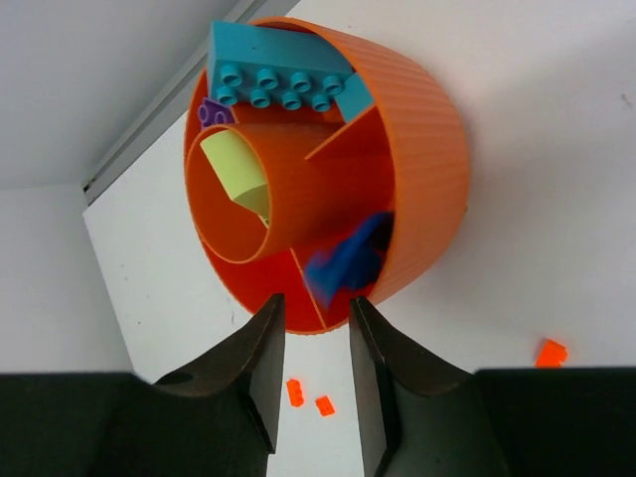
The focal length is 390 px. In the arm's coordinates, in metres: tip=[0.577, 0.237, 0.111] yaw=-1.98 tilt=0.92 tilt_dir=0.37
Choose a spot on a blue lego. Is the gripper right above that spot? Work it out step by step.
Blue lego: pixel (263, 67)
Spot straight below the gripper: (453, 241)
Gap right in the picture ~ -0.048 m
Gap up in the picture ~ 0.090 m
Picture right, in the arm's axes = (cos(yaw), sin(yaw)) = (cos(-1.98), sin(-1.98)) = (-0.398, -0.917)
Picture up, in the arm's axes = (-sin(yaw), cos(yaw)) = (0.917, -0.398)
Move = gap right * picture right + gap up * picture up = -0.048 * (-0.398, -0.917) + 0.090 * (0.917, -0.398) = (0.102, 0.008) m
Goal = tip + move = (0.577, 0.237) + (0.102, 0.008) = (0.679, 0.245) m
Distance to move = sqrt(0.102**2 + 0.008**2) = 0.102 m
Lined up (within 0.02 m)? 0.102 >= 0.02, so no
